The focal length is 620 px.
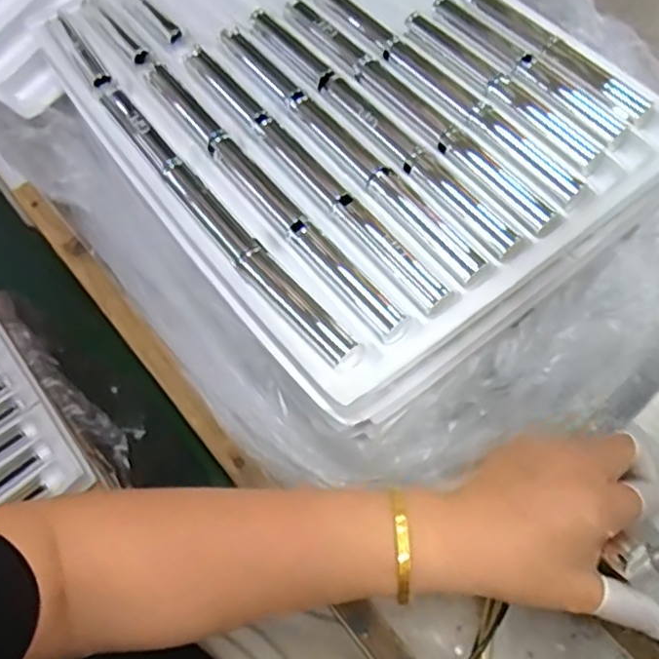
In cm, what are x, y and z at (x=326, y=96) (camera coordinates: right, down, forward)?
(-0.2, -16.3, 43.1)

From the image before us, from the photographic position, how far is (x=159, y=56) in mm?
470

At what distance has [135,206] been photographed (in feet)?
1.764

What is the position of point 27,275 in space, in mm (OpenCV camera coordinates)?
(-714, -132, 1560)

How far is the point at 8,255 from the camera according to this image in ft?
4.973

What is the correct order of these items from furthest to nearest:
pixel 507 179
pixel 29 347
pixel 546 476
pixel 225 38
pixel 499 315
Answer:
pixel 29 347
pixel 225 38
pixel 507 179
pixel 499 315
pixel 546 476

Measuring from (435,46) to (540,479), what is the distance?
0.325 m

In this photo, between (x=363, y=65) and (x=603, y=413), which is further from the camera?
(x=363, y=65)

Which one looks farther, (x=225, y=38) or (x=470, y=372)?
(x=225, y=38)

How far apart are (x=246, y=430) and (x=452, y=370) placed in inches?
5.72

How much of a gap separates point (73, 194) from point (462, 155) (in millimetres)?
354

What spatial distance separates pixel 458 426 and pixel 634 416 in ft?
0.372

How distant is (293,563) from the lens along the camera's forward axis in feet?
1.044

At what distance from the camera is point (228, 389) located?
0.442m

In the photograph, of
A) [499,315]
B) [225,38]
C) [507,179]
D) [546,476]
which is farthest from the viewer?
[225,38]

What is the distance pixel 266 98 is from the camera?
1.411 ft

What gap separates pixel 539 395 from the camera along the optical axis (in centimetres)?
38.1

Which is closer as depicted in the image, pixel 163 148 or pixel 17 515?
pixel 17 515

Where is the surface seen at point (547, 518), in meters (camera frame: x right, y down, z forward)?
(0.108, 0.093, 0.305)

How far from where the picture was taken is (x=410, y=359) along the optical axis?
347 millimetres

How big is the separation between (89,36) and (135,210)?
13.7cm

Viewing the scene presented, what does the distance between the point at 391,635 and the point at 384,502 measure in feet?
0.296

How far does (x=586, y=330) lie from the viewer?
371mm
